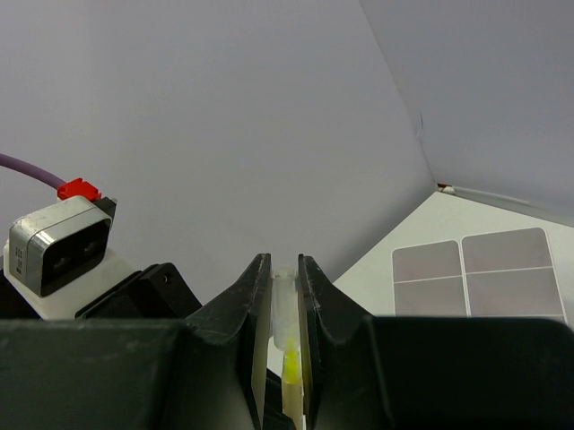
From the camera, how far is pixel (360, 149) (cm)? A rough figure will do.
~72 cm
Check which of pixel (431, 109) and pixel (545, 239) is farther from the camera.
Pixel (431, 109)
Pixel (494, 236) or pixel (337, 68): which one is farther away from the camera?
Pixel (337, 68)
